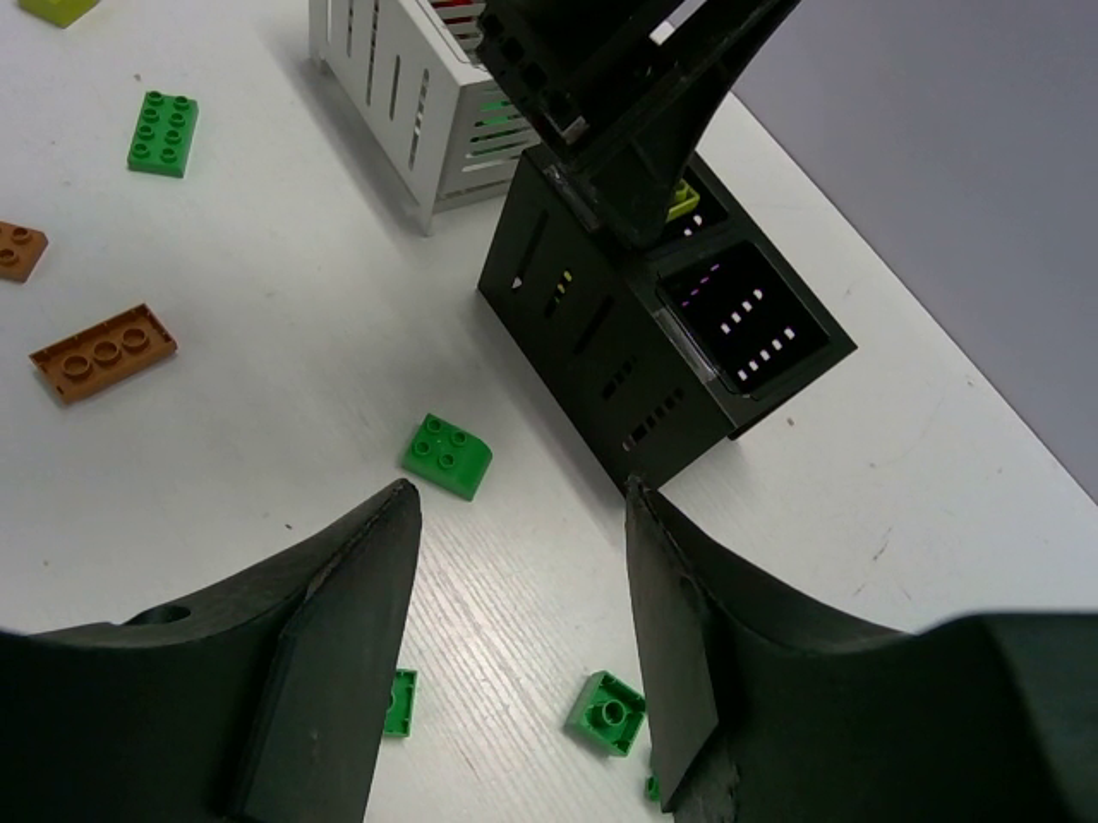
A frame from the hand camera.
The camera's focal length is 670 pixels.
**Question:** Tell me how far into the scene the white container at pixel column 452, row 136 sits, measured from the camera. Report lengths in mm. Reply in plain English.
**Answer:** Along the camera's viewing axis, the white container at pixel column 452, row 136 is 403 mm out.

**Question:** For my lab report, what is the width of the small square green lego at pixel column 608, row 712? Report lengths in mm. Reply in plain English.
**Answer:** Width-wise, the small square green lego at pixel column 608, row 712 comes in at 37 mm.

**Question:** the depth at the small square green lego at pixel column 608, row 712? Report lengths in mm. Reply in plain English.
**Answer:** The range from the camera to the small square green lego at pixel column 608, row 712 is 363 mm.

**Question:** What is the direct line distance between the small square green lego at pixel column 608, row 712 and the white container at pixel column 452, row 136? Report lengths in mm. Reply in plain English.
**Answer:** The 3D distance between the small square green lego at pixel column 608, row 712 and the white container at pixel column 452, row 136 comes to 344 mm.

